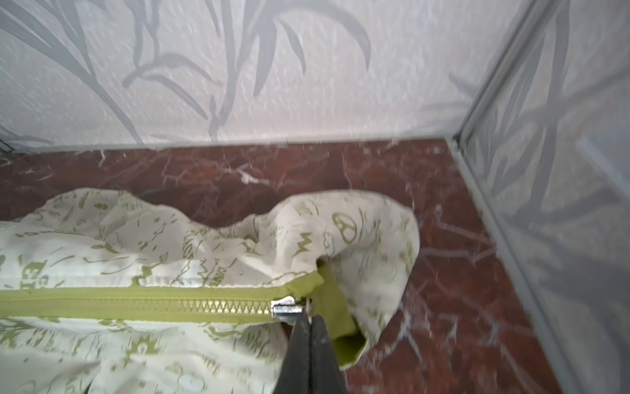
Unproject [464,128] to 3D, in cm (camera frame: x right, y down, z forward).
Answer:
(35.4, -14.8, 49.9)

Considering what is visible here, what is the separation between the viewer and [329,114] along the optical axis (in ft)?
1.664

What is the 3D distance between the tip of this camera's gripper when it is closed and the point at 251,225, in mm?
303

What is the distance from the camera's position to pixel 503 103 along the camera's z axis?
424 mm

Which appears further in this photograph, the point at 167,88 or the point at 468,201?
the point at 167,88

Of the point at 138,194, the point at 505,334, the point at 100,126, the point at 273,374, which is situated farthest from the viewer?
the point at 100,126

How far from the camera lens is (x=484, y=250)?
35.0 cm

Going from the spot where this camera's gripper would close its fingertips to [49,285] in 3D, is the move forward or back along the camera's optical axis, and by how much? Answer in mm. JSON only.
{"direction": "forward", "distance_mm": 65}

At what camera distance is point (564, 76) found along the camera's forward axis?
320mm

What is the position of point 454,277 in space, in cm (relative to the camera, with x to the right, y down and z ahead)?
(22.1, 11.0, 33.1)

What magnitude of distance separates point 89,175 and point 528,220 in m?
0.890

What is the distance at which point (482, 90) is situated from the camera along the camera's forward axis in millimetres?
439

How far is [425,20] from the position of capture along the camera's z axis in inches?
14.63

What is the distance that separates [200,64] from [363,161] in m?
0.375

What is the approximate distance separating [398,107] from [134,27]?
0.525 meters

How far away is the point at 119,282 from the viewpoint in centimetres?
15.5

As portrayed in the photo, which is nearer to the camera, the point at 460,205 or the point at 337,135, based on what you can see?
the point at 460,205

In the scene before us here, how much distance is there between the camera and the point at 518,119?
0.394 m

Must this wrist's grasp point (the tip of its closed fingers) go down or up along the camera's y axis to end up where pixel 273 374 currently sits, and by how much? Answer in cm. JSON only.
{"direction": "down", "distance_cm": 10.9}

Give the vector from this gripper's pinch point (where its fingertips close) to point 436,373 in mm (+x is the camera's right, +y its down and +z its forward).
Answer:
(160, 150, 176)

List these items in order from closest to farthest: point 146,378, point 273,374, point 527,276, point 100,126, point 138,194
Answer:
1. point 273,374
2. point 146,378
3. point 527,276
4. point 138,194
5. point 100,126

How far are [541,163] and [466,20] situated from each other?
0.251m

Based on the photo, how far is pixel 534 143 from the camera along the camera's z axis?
0.367 metres

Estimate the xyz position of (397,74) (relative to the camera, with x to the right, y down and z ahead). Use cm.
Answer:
(18.0, -23.0, 43.8)

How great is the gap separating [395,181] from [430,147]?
0.123 metres

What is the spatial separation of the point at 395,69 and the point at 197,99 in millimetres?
422

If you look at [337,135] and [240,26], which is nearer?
[240,26]
